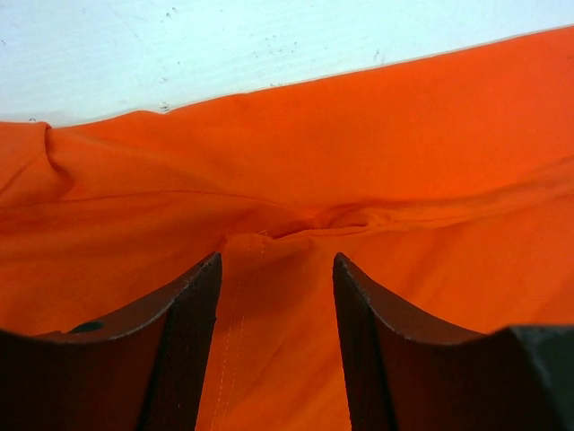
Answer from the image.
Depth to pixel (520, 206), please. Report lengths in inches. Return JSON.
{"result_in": 8.8}
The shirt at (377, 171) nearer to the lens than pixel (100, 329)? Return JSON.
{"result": false}
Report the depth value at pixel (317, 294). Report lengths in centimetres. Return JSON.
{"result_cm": 19.6}
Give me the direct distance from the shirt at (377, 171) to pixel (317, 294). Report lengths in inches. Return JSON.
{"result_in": 3.0}
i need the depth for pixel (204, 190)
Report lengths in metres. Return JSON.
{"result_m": 0.175}
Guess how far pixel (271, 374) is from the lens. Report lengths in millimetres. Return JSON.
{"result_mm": 194}
